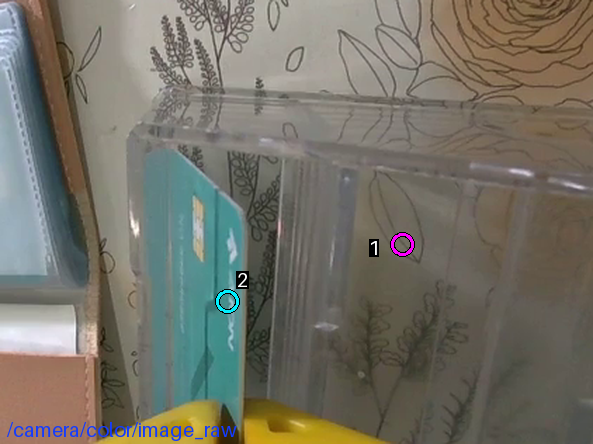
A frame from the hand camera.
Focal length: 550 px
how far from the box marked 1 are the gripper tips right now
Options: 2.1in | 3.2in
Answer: 2.1in
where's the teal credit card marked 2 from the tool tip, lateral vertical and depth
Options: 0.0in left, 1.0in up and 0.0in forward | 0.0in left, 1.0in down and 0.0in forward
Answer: 0.0in left, 1.0in up and 0.0in forward
